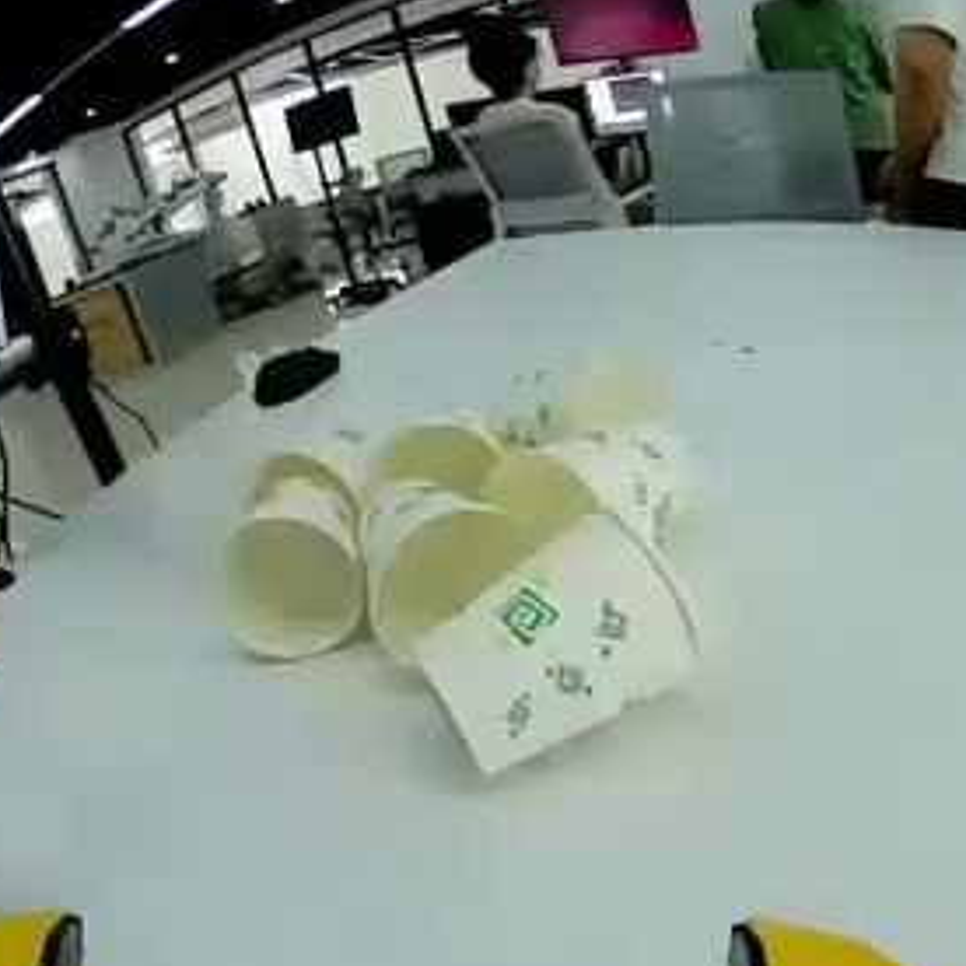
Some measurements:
<question>Cropping in from just one edge, from which edge, bottom or top, would the cup survive longer than the black mouse?</question>
<answer>Top</answer>
<question>Which side of the cup, right or left in the image, would need padding to protect it from a sideways knock against the black mouse?</question>
<answer>Left</answer>
<question>If a fog effect that thickens with distance were added to this image, which of the black mouse or the cup would stay more clearly visible?</question>
<answer>The cup</answer>
<question>Would the cup need a longer hook than the black mouse to pull it in to the camera?</question>
<answer>No</answer>
<question>Would a right-to-left scan of this photo reach the black mouse before the cup?</question>
<answer>No</answer>
